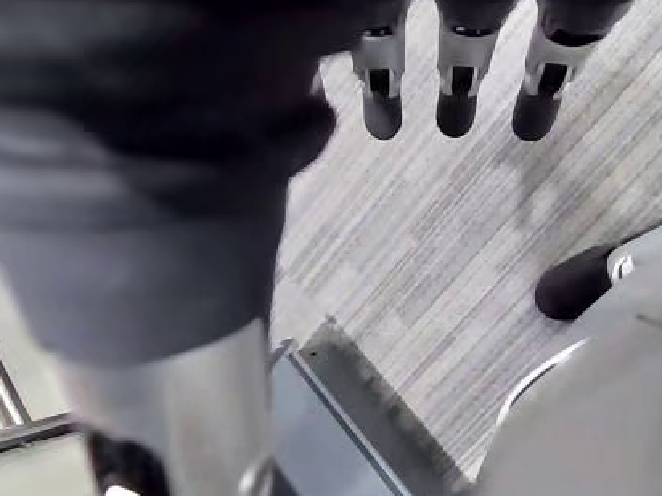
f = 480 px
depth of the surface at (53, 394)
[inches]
31.1 in
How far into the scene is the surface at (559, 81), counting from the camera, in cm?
14.4 cm
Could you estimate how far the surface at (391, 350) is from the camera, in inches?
26.4 in
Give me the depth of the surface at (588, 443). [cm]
9.9 cm
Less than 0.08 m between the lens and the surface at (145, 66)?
yes
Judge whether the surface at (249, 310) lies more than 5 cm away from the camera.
yes
